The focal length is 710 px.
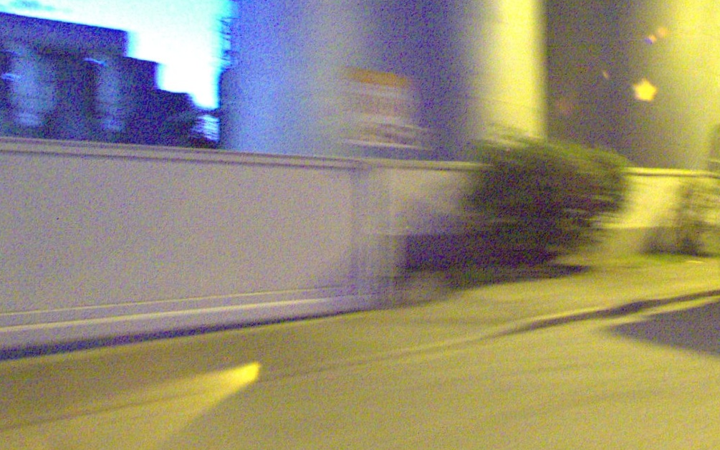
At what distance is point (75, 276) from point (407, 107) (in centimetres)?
700

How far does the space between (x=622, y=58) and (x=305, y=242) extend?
11724mm

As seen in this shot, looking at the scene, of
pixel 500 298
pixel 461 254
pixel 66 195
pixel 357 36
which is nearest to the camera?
pixel 66 195

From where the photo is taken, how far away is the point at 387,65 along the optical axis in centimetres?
1282

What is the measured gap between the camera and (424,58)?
12852 mm

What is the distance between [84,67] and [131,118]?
209cm

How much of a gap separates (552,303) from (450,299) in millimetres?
1378

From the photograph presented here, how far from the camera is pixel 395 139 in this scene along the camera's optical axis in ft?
36.3

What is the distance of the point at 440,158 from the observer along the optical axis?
1297 cm

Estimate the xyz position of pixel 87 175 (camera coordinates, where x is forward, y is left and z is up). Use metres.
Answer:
(7.48, 2.71, 0.49)

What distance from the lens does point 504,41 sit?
13573 mm

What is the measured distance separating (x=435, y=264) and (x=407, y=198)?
1100 millimetres

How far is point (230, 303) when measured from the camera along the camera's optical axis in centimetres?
840

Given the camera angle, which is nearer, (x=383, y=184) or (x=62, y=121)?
(x=383, y=184)

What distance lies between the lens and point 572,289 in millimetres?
9785

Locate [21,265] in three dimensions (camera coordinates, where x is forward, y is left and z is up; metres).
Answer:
(7.20, 3.19, -0.36)

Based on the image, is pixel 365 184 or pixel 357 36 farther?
pixel 357 36

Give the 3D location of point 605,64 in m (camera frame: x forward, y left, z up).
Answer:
(17.25, -6.19, 3.88)

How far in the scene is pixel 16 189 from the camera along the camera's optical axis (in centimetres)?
714

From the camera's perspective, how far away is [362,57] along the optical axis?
1288cm

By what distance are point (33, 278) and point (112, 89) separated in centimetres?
1780

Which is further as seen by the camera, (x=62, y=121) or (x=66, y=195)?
(x=62, y=121)

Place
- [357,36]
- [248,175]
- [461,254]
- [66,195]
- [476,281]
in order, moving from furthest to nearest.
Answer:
[357,36] > [461,254] > [476,281] > [248,175] > [66,195]
